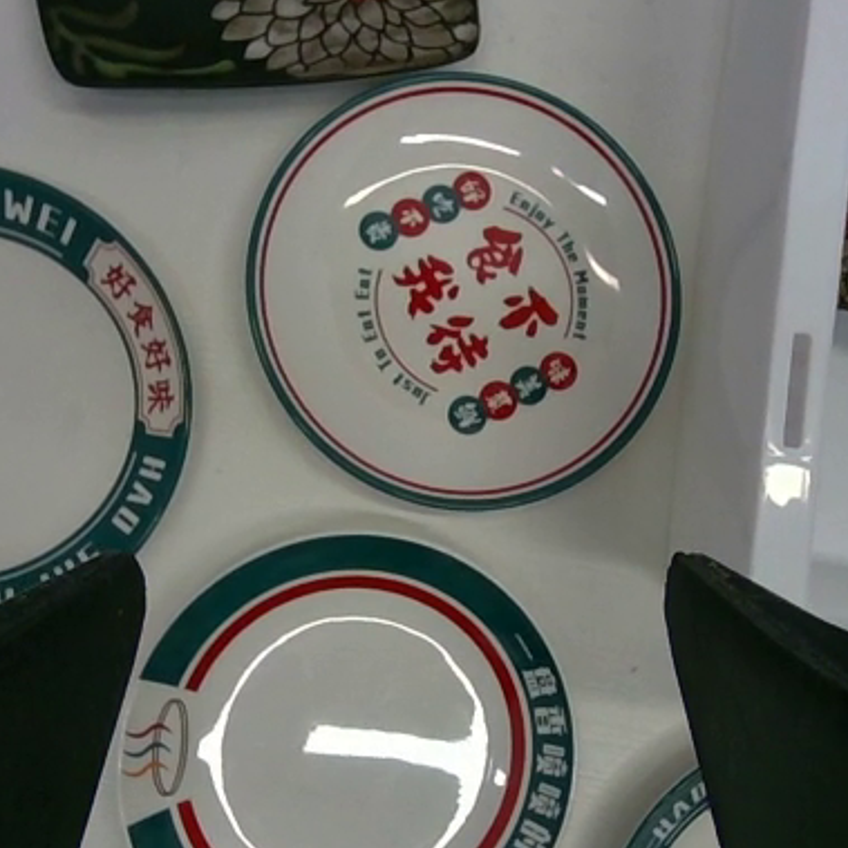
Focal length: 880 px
Should the operator aim the camera further left or right to frame the black floral plate at <144, 5> in the middle?
Left
Hit the black floral plate at <144, 5> sideways toward the farthest side edge of the frame. Which way is that, left or right?
Right
